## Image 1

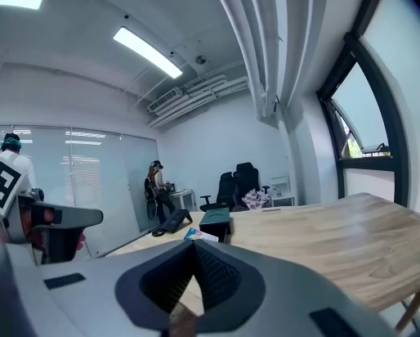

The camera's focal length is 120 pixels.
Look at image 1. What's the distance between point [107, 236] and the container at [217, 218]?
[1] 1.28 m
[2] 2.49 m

2

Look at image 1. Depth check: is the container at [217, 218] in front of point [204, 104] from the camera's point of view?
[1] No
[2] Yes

2

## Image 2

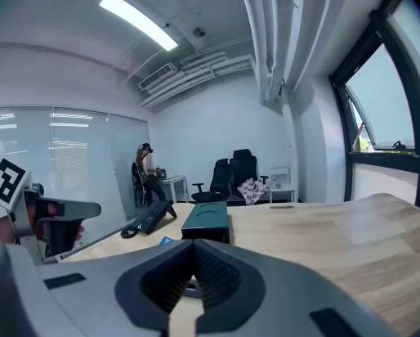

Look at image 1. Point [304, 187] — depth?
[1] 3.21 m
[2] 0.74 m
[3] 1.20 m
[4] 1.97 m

4

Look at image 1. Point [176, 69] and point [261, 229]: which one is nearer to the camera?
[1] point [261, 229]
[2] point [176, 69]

1

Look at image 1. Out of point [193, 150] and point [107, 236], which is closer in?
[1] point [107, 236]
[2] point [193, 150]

1

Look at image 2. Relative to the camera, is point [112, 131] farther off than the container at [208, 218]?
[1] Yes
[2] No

1

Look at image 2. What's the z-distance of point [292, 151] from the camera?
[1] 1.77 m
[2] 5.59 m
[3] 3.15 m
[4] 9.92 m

1

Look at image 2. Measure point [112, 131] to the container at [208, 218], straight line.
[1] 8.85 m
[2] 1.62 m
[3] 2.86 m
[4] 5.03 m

3

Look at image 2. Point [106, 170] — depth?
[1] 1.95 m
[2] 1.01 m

1

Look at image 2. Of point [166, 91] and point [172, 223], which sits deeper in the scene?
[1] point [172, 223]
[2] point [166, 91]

2

